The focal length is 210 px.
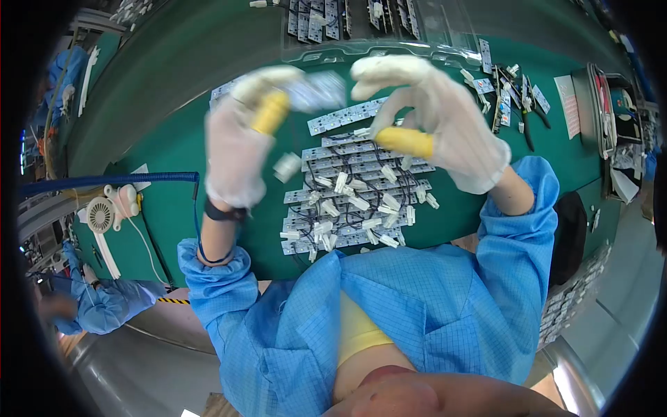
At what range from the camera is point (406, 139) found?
14.8 centimetres

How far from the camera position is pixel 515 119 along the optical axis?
0.27 meters

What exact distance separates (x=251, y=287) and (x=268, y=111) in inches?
10.10

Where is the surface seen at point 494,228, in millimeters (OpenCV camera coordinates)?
(228, 39, 264)

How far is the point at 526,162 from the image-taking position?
10.45 inches

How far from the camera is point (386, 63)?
123 mm

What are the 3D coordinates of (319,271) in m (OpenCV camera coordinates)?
(-0.030, 0.084, 0.251)

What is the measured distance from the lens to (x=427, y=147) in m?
0.15

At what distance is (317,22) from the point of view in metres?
0.23

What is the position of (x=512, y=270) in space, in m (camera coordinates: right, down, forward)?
(0.219, 0.089, 0.205)

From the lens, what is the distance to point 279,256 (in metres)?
0.39

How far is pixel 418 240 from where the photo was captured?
0.34 meters

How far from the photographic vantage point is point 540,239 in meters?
0.21
